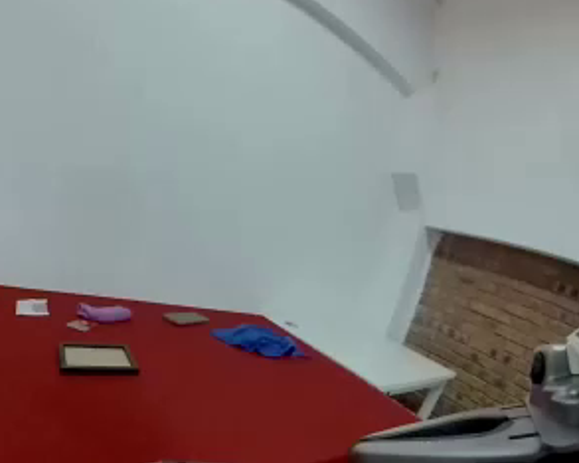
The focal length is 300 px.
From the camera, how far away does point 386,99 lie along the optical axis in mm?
1718

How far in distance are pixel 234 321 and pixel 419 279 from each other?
1281mm

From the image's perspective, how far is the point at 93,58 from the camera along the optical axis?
0.811 meters

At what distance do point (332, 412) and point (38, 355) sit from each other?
2.116ft

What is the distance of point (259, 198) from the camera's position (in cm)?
124.5

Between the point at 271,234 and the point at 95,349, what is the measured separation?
0.898 metres

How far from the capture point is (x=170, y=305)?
3.287 ft

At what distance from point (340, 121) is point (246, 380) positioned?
1.272 metres

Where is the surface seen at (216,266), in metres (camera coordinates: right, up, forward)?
(-0.277, -0.128, 1.141)

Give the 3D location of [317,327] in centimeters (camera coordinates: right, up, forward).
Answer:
(14.5, -44.1, 141.0)

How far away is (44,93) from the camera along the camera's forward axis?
72.0cm

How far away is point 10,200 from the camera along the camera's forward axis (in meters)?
0.663

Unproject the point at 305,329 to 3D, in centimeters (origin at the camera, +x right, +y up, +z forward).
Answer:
(8.2, -41.6, 128.9)

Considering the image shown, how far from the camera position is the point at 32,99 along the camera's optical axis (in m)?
0.697

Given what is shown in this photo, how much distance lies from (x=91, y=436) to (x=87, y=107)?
948 mm

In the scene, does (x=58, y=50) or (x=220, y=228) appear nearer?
(x=58, y=50)

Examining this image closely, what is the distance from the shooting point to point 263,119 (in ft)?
4.033

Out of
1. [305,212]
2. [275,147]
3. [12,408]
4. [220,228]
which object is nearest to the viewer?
[12,408]

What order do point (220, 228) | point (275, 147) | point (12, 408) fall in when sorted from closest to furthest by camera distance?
point (12, 408)
point (220, 228)
point (275, 147)

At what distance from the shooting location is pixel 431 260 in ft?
6.269

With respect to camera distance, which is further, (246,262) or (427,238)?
(427,238)

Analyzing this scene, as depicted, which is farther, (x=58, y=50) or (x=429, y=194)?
(x=429, y=194)

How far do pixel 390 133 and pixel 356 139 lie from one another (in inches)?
11.52
